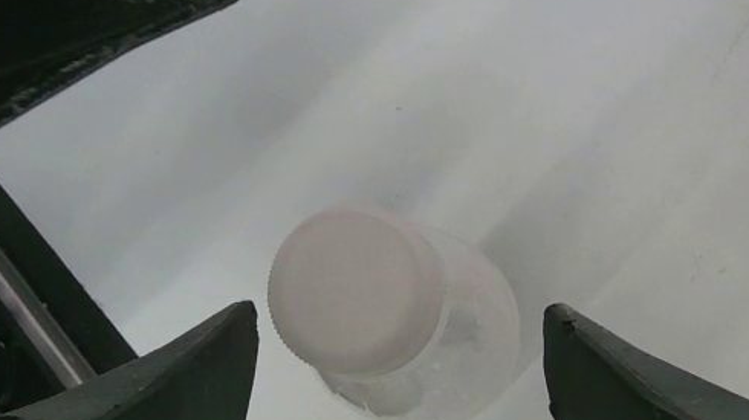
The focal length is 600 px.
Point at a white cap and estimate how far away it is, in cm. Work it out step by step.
Position in the image: (356, 287)
Edges: (269, 277), (443, 305)
Apparent span = sqrt((443 - 269)**2 + (305 - 277)**2) = 176 px
Real span ~ 3.4 cm
Distance from the camera = focal length * real span / apparent span = 600 * 3.4 / 176 = 11.6 cm
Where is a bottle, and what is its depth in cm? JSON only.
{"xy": [393, 307], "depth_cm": 10.9}
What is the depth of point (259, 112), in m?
0.383
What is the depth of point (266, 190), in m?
0.368
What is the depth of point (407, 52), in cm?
37.7
